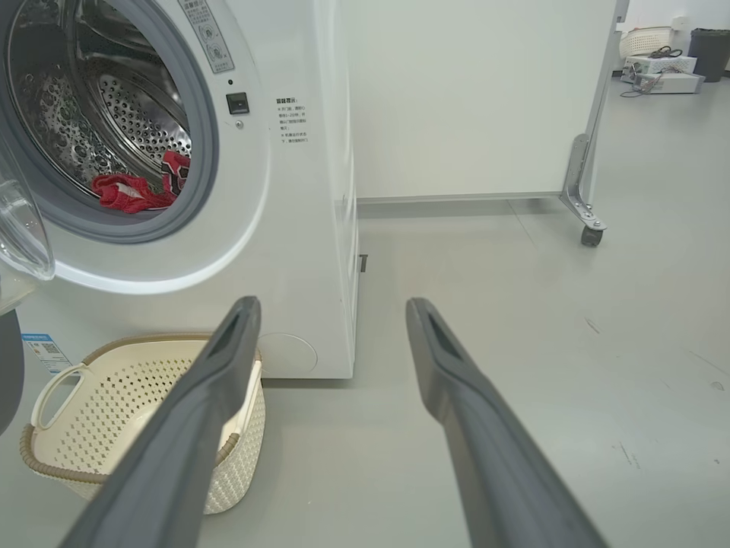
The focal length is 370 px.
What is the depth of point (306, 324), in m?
0.552
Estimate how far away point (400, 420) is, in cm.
57.7
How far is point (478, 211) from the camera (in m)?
1.113
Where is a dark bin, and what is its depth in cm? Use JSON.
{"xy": [712, 43], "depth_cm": 214.0}
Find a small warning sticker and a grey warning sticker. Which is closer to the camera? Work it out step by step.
Small warning sticker: pixel (39, 341), depth ≈ 63.8 cm
Grey warning sticker: pixel (225, 63), depth ≈ 37.3 cm
Compare the depths: 37.3 < 63.8
Closer to the camera: grey warning sticker
